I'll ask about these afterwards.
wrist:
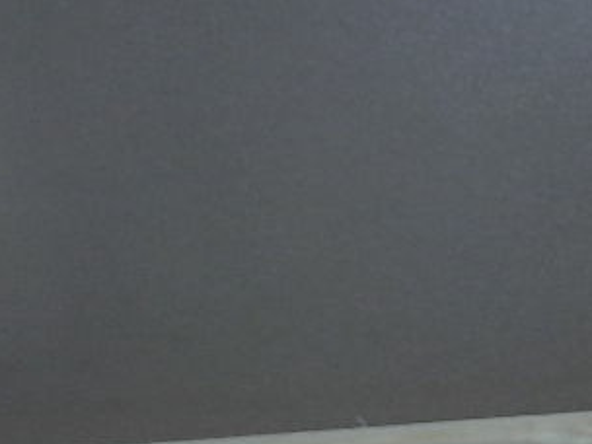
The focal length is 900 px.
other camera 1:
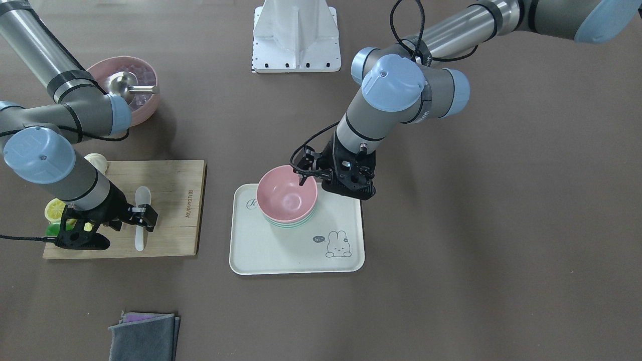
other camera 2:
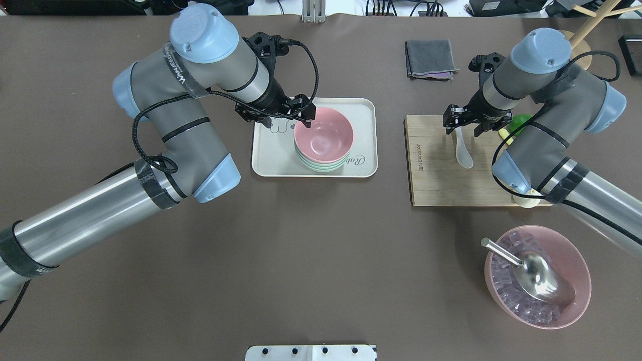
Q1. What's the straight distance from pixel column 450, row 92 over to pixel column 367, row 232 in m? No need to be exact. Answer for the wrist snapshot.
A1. Around 0.03 meters.

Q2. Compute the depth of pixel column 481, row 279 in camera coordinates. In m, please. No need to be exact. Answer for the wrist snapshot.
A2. It's about 0.18 meters away.

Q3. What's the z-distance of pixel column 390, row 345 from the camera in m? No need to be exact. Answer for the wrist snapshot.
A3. The depth is 0.18 meters.

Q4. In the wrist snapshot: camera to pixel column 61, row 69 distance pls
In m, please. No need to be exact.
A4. About 0.20 meters from the camera.

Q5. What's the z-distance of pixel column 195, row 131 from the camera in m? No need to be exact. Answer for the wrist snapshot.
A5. Depth: 0.19 meters.

